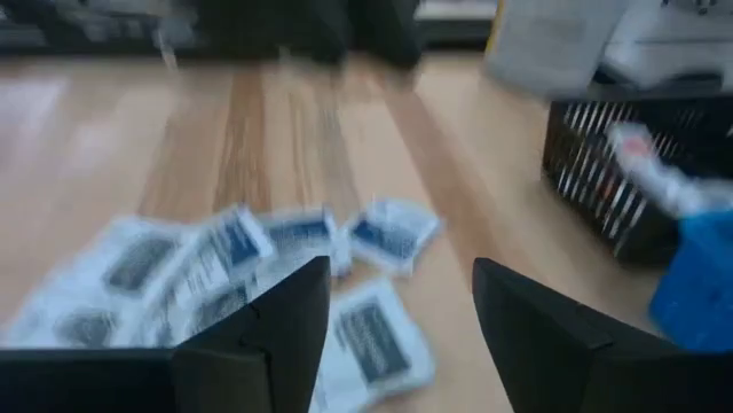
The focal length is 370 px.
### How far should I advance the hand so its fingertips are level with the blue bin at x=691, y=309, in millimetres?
Close to 37 millimetres.

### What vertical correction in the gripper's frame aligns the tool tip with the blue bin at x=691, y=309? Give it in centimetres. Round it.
Shift 4 centimetres down.

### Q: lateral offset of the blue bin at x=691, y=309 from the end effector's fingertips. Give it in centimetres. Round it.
It's 13 centimetres to the right.

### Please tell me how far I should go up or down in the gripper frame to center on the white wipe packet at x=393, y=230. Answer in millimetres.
You'd move 32 millimetres down.

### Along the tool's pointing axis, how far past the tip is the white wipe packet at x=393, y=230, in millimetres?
It's 100 millimetres.

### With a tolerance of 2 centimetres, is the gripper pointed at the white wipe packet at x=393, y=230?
No

